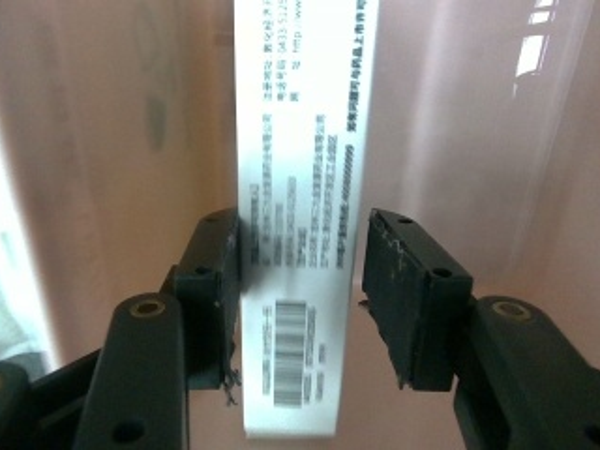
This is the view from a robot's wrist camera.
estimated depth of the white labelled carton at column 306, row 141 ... 91 mm
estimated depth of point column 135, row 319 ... 65 mm
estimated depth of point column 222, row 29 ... 166 mm
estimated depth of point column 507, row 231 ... 198 mm
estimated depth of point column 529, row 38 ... 164 mm
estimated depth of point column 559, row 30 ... 162 mm
